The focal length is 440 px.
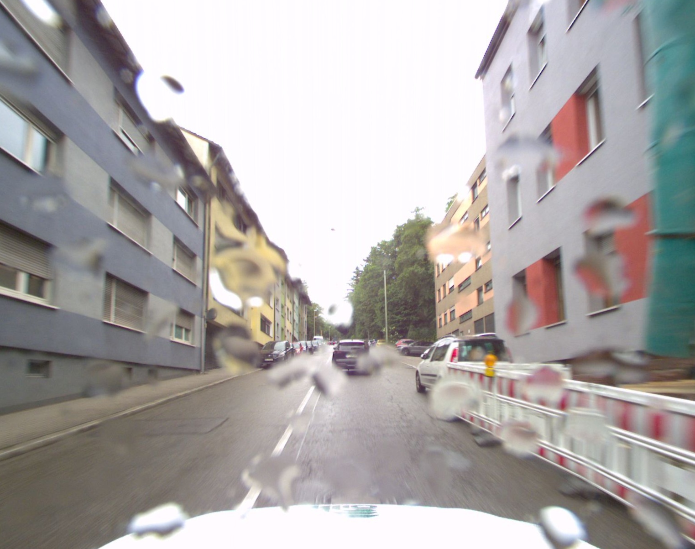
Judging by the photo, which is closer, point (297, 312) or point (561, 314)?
point (561, 314)

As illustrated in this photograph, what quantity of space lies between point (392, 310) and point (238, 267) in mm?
31165

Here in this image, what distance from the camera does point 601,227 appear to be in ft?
31.6

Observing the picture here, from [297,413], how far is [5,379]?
5.84 meters

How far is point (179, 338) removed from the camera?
18454 mm

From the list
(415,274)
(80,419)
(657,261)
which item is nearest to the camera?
(657,261)

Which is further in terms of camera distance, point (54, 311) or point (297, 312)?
point (297, 312)

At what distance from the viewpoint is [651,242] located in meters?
5.71

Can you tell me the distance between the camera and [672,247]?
18.1ft

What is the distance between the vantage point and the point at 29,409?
8841 millimetres

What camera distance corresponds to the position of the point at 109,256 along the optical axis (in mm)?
12791

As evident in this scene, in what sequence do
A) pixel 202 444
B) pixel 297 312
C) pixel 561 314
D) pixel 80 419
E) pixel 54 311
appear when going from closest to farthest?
1. pixel 202 444
2. pixel 80 419
3. pixel 54 311
4. pixel 561 314
5. pixel 297 312

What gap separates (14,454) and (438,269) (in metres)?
44.6

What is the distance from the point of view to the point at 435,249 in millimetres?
48912

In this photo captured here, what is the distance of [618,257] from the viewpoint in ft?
28.5

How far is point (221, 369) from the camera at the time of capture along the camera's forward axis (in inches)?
919

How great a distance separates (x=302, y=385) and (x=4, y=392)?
836 centimetres

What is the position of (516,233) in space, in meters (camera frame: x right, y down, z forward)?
(5.00, -1.12, 13.63)

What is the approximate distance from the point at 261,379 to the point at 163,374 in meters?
3.76

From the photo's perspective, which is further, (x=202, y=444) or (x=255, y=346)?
(x=255, y=346)

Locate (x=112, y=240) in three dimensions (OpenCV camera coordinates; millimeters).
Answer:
(-6921, -930, 13075)

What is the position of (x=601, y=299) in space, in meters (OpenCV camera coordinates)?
(5.40, 0.56, 9.63)

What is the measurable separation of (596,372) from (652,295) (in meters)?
4.37
